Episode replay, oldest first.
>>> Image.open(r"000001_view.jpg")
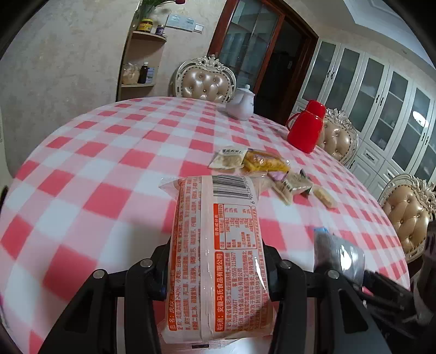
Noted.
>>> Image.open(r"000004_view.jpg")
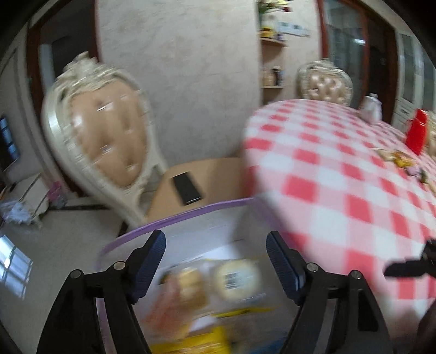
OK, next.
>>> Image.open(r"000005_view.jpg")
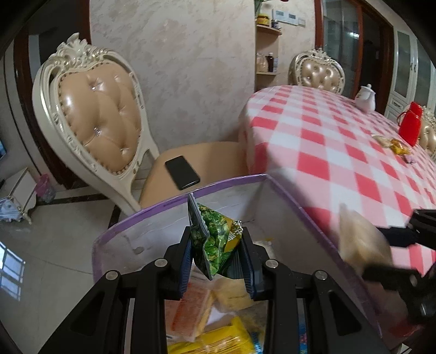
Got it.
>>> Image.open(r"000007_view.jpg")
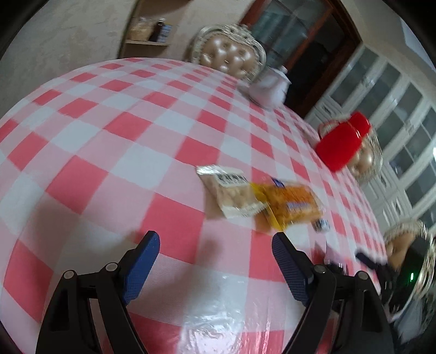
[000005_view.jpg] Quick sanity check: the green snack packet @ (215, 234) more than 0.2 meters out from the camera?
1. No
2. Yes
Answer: 1
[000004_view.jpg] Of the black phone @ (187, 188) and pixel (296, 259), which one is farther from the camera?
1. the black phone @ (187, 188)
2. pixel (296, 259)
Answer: 1
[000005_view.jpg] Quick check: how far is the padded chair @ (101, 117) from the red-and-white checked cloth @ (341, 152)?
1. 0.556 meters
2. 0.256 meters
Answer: 1
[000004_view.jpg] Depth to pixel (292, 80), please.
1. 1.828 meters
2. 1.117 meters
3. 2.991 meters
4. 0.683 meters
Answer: 2
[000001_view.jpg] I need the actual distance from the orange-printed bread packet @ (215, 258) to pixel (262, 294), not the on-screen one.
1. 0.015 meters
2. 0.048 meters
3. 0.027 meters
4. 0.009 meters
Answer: 3
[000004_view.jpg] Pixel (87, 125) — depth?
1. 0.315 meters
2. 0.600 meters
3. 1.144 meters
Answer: 1
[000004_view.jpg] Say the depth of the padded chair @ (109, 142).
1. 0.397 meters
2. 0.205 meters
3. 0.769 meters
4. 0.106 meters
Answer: 1
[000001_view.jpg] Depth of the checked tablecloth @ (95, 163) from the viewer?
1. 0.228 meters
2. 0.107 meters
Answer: 1
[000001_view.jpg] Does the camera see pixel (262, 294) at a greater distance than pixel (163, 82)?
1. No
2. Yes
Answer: 1
